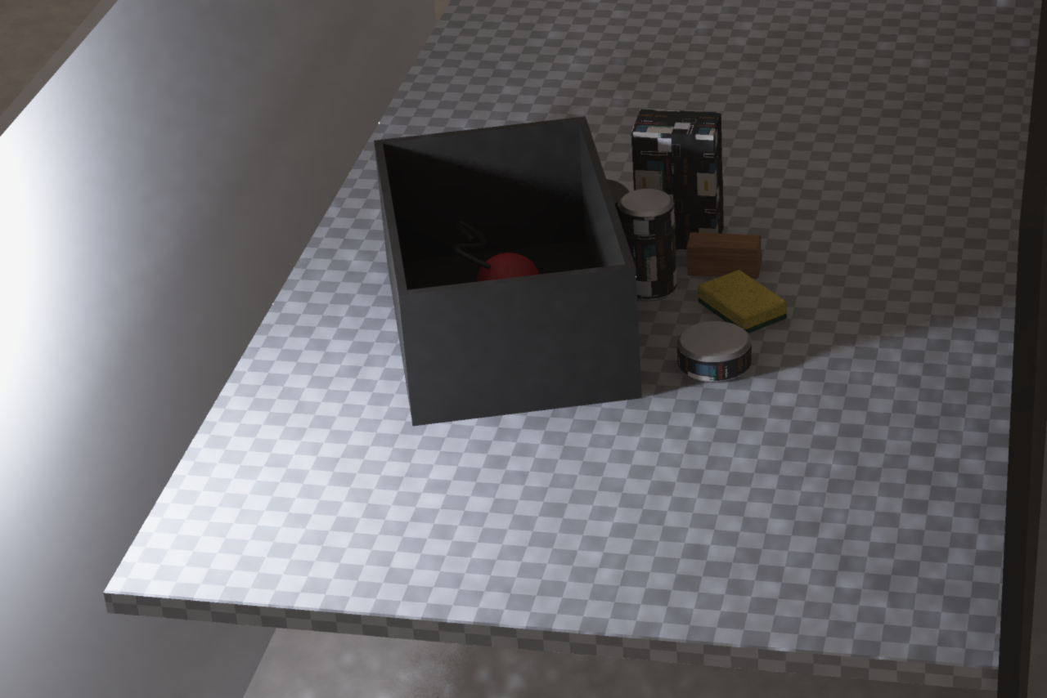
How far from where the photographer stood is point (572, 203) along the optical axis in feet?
9.992

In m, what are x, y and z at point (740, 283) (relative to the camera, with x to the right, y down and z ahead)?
(0.258, -0.078, 2.918)

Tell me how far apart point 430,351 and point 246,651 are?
888mm

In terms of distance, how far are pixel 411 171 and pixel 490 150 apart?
3.90 inches

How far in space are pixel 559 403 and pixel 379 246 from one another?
17.95 inches

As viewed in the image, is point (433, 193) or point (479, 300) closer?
point (479, 300)

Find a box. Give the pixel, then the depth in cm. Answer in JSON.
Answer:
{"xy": [682, 166], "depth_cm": 298.2}

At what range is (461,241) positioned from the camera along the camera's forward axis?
305.4 centimetres

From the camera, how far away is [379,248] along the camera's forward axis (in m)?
3.099

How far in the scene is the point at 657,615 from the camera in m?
2.426

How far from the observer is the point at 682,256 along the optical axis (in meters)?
3.031

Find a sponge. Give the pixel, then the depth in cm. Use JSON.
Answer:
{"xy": [742, 302], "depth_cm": 288.1}

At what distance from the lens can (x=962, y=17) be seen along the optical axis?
11.717 feet

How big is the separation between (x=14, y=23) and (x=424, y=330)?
3063mm

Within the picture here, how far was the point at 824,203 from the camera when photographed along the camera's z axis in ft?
10.246

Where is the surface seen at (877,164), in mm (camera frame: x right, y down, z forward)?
(462, -241, 3202)

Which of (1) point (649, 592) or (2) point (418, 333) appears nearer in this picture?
(1) point (649, 592)

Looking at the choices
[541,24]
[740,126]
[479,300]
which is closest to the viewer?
[479,300]

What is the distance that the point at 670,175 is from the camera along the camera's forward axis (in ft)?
9.818
